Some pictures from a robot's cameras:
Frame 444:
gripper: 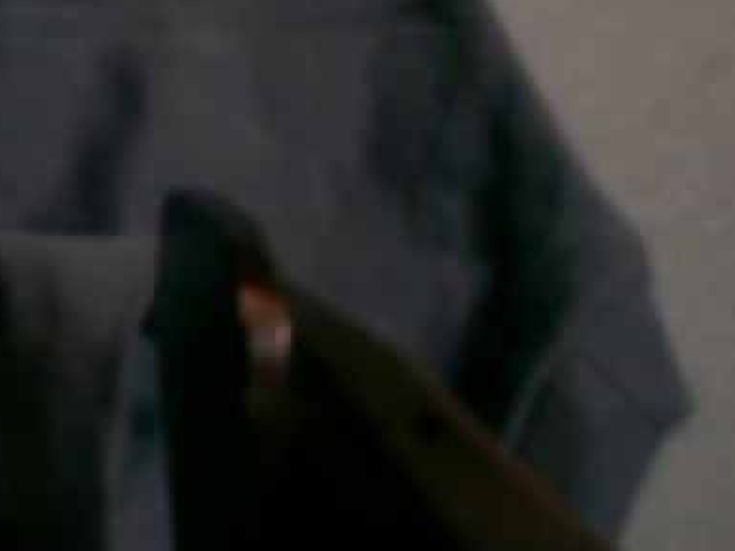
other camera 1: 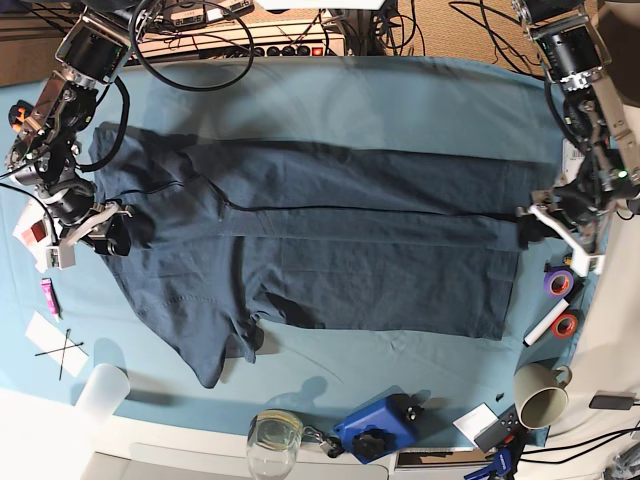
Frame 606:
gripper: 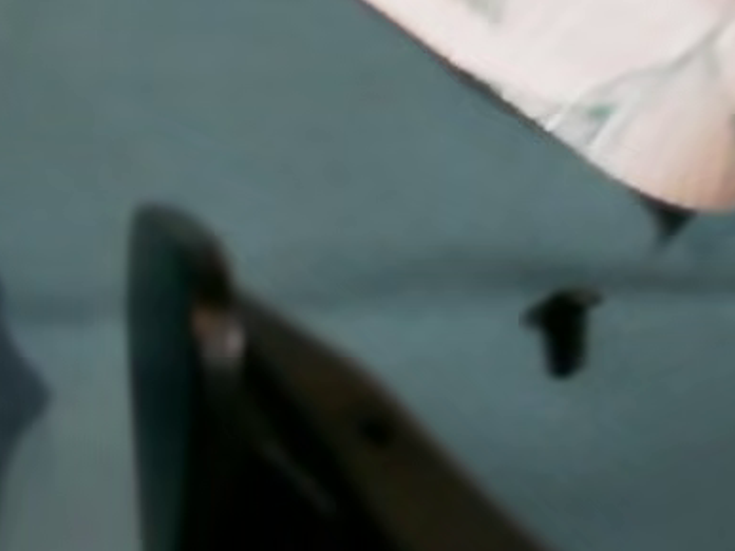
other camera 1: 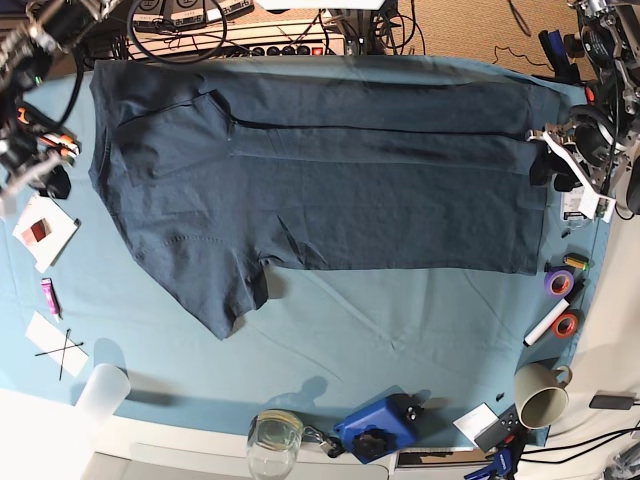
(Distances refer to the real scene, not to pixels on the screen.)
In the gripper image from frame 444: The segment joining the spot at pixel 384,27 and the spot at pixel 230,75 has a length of 0.03 meters.
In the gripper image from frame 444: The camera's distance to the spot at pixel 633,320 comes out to 0.19 meters.
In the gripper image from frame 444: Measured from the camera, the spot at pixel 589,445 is 0.18 meters away.
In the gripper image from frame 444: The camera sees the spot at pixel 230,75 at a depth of 0.20 meters.
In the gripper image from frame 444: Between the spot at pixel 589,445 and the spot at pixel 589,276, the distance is 0.03 meters.
